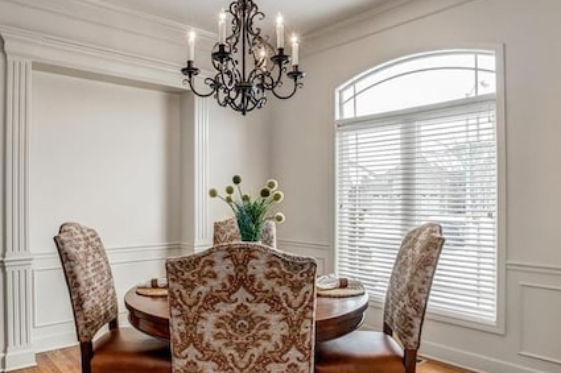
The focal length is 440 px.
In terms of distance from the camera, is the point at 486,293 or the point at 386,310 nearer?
the point at 386,310

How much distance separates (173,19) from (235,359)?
3.29 meters

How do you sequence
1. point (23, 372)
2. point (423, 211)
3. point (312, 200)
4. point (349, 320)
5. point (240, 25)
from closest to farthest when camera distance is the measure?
point (349, 320) < point (240, 25) < point (23, 372) < point (423, 211) < point (312, 200)

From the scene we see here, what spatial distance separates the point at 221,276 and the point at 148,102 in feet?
10.3

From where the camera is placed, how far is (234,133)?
4.57 metres

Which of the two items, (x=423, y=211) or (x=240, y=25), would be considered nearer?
(x=240, y=25)

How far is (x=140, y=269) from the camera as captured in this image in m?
4.09

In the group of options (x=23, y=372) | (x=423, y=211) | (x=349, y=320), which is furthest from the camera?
(x=423, y=211)

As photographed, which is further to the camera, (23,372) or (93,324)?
(23,372)

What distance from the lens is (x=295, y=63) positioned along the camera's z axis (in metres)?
2.43

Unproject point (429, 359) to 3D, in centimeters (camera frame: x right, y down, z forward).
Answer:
(113, 133, 350)

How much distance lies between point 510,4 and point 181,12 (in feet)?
8.25

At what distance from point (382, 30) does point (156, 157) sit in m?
2.36

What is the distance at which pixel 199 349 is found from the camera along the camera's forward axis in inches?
60.8

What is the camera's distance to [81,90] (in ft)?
12.3

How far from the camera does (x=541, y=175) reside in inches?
118

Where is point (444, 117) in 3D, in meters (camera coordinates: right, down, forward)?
(1.24, -0.52, 3.52)

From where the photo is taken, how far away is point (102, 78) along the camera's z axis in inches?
147

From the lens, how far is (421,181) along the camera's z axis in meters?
3.65

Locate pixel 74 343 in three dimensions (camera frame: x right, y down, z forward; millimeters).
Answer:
(-1751, 1335, 3619)

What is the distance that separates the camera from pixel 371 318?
3977 millimetres

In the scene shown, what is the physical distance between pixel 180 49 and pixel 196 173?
1181 mm

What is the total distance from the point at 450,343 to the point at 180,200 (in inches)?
105
